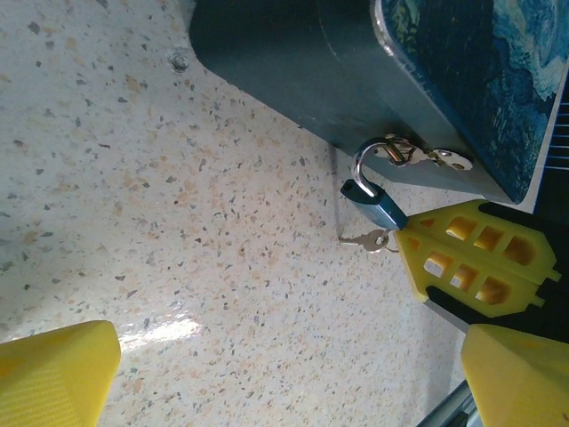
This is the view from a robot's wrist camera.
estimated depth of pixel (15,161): 9.1 centimetres
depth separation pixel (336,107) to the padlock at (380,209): 2.8 centimetres
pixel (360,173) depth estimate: 14.1 centimetres
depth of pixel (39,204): 9.7 centimetres
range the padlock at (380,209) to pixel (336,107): 5.1 centimetres
